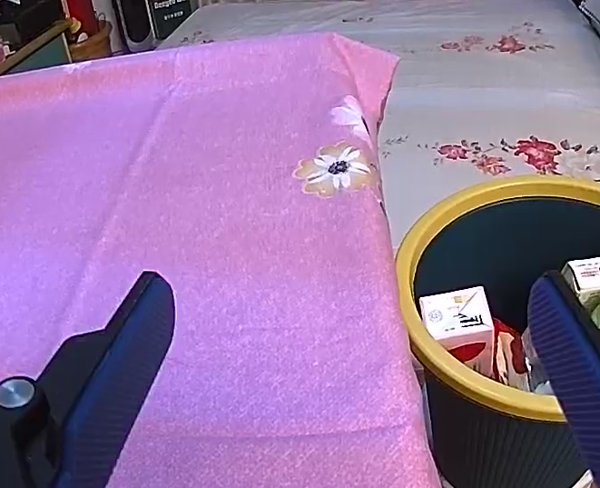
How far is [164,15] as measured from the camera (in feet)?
8.634

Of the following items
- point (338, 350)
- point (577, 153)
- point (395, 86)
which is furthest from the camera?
point (395, 86)

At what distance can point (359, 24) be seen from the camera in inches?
81.76

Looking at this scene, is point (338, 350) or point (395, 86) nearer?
point (338, 350)

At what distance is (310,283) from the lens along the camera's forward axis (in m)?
0.335

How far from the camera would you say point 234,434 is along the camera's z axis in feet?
0.862

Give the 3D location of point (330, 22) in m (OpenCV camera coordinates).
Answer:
(0.119, -0.896, 2.141)

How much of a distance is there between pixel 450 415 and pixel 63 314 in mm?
267

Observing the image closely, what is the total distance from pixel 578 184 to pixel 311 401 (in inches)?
11.71

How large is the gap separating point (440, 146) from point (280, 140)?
0.962m

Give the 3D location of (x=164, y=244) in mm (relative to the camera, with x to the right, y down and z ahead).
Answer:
(-93, 2, 377)

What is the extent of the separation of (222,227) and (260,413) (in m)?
0.152

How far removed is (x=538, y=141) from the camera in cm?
129.0

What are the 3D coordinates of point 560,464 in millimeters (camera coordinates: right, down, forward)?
(199, 185, 387)

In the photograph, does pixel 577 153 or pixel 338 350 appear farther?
pixel 577 153

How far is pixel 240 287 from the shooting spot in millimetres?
338

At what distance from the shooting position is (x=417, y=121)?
1450mm

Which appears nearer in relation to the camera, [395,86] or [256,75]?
[256,75]

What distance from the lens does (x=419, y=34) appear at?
1923 millimetres

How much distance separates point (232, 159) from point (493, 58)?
152.0cm

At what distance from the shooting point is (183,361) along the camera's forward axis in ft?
0.987

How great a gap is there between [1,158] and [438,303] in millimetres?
435

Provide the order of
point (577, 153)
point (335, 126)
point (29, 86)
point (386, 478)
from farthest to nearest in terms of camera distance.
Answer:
1. point (577, 153)
2. point (29, 86)
3. point (335, 126)
4. point (386, 478)
